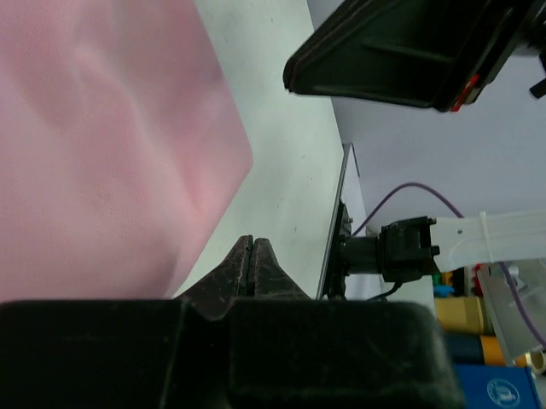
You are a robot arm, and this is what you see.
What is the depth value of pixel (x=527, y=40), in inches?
7.5 inches or so.
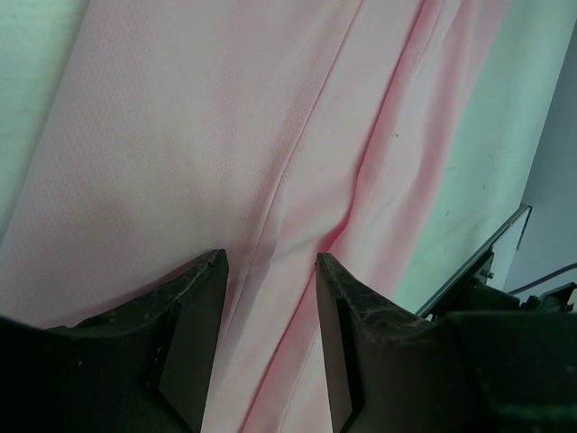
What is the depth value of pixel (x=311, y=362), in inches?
8.3 inches or so.
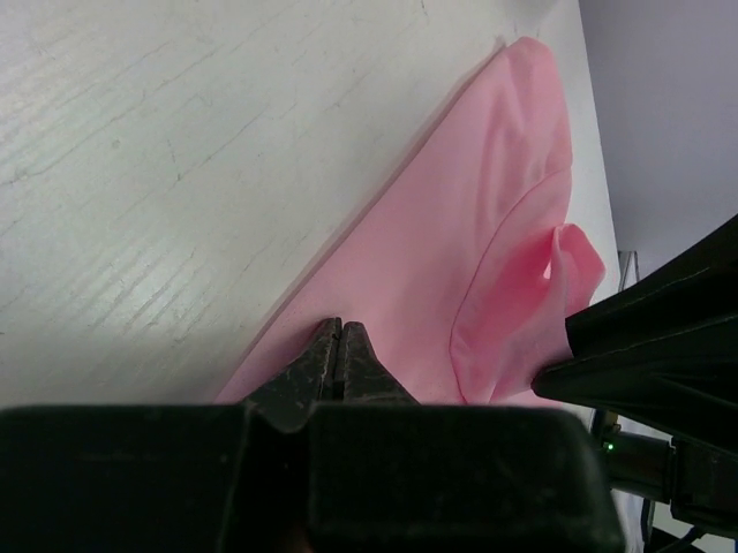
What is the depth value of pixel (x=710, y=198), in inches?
20.8 inches or so.
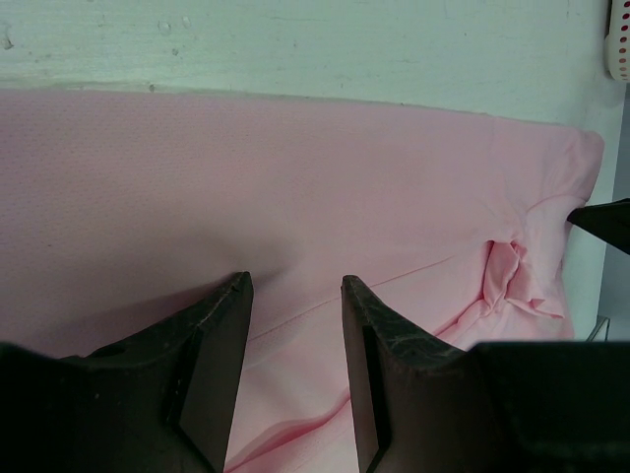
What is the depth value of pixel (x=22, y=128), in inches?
3.9 inches or so.
